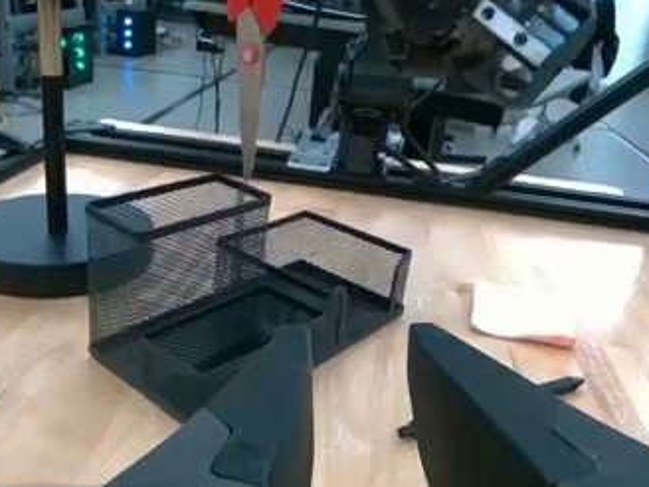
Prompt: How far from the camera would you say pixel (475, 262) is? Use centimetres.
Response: It's roughly 59.9 cm from the lens.

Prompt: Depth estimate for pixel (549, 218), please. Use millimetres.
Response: 736 mm.

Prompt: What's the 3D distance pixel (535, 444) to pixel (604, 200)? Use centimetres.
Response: About 77.1 cm, straight-line.

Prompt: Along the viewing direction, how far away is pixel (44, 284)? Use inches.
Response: It's 17.5 in away.

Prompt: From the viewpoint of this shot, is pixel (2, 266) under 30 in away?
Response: yep

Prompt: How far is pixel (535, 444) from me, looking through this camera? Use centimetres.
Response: It's roughly 6.6 cm from the lens.

